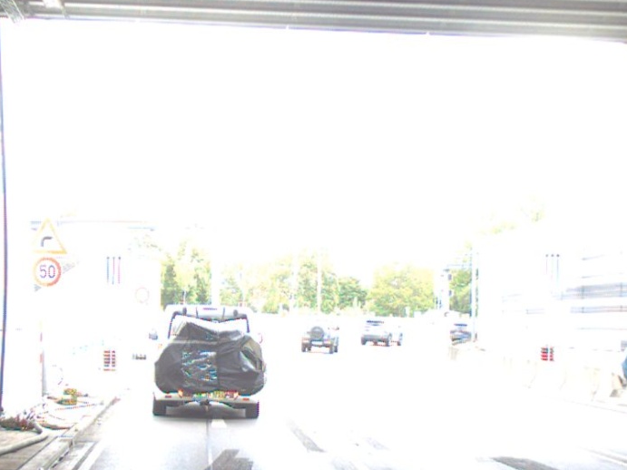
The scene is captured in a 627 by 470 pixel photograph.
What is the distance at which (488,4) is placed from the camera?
60.1ft

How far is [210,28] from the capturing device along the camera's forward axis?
19.7m

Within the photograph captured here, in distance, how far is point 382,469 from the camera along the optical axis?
16.2 m

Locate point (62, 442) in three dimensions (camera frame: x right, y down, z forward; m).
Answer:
(-3.15, 2.47, 18.18)

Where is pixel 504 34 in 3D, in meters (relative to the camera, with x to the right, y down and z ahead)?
(2.56, -2.55, 19.86)

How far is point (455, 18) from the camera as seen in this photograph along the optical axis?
1913cm

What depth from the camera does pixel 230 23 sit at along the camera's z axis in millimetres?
19600

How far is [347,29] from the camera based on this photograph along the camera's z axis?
19852mm

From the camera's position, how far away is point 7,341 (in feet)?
68.8

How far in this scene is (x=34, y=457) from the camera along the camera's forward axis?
16099 mm

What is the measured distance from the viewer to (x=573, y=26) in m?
19.5

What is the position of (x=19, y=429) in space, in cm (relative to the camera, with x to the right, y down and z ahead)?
(-407, 256, 2006)
